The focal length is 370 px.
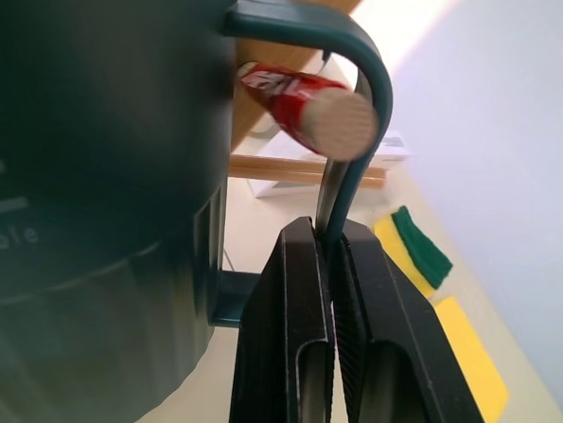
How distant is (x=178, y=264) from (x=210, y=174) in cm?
2.0

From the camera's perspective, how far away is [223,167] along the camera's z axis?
8.0 centimetres

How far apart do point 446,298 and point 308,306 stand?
442 mm

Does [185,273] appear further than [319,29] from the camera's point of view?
Yes

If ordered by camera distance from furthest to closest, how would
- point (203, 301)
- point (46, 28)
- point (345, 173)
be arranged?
point (203, 301), point (345, 173), point (46, 28)

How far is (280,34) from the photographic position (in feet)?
0.19

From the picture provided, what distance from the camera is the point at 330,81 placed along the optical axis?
61 millimetres

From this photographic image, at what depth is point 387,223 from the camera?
1.511 feet

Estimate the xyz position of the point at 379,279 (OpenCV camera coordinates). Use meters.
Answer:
(0.018, 0.012, 0.068)

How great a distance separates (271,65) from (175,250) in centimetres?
4.3

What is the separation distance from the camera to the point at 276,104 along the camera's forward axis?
2.62 inches

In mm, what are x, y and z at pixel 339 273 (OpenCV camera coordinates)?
(11, 12, 73)

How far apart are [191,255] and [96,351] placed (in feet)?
0.09

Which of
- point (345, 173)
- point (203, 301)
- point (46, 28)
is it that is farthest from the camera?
point (203, 301)

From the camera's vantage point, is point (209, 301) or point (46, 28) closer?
point (46, 28)

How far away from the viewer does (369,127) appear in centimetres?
6.0

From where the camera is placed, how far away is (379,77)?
6.1 centimetres

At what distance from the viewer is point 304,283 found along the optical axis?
0.218ft

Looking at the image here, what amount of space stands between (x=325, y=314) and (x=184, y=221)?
3.2 centimetres

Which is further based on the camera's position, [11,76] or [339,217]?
[339,217]

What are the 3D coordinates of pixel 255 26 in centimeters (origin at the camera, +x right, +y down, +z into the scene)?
(-0.4, -2.8, 5.7)

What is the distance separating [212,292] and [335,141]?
0.06 meters

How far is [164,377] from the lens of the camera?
103 millimetres
